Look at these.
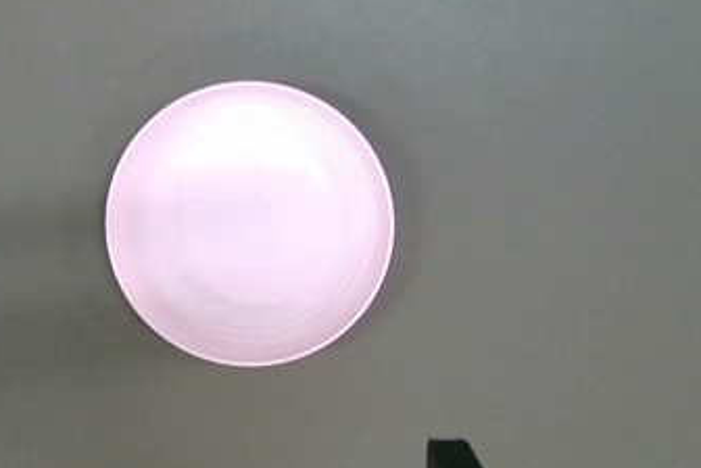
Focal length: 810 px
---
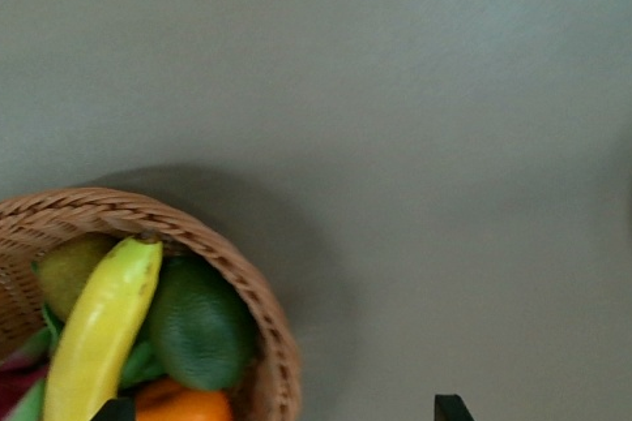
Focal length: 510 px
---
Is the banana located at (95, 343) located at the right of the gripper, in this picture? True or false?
False

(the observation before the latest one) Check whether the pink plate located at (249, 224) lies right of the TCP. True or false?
True

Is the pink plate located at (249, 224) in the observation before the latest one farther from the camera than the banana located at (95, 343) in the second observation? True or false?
True

